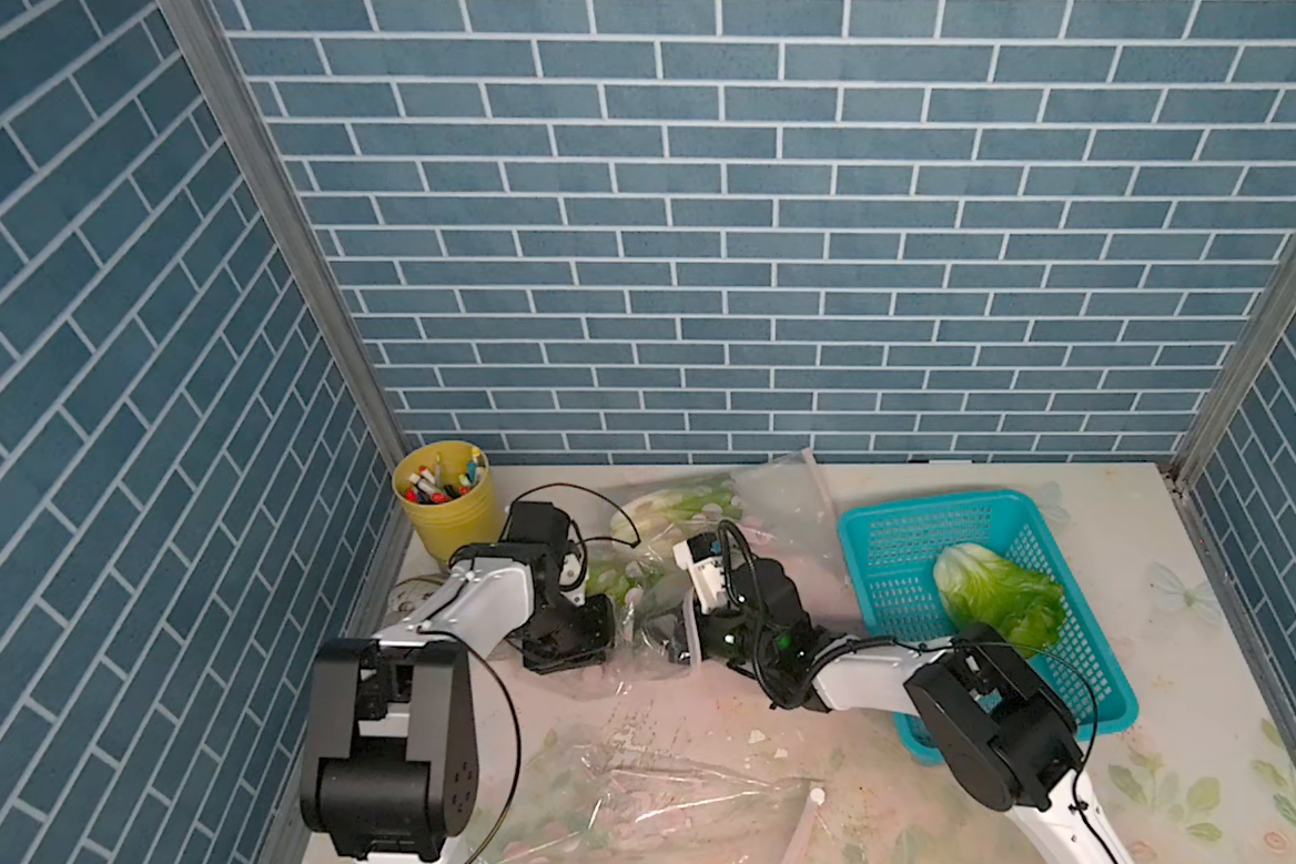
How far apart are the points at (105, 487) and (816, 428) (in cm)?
83.5
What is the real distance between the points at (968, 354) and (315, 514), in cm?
87.5
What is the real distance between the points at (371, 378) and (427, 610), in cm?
65.5
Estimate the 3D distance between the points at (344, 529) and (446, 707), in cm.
70.7
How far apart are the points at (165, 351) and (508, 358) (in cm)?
41.9
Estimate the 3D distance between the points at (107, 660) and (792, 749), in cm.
65.8
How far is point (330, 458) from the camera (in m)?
1.070
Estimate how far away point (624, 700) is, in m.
0.981
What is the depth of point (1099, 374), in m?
1.146
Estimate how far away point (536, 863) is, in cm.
81.7
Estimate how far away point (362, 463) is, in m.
1.155
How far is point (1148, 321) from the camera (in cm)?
108.0
